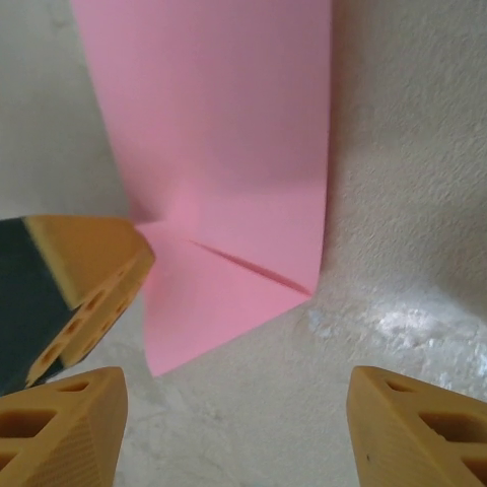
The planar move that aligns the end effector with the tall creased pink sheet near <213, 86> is 1 centimeter left and 6 centimeters up.
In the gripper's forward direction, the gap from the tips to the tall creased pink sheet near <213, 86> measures 6 centimeters.
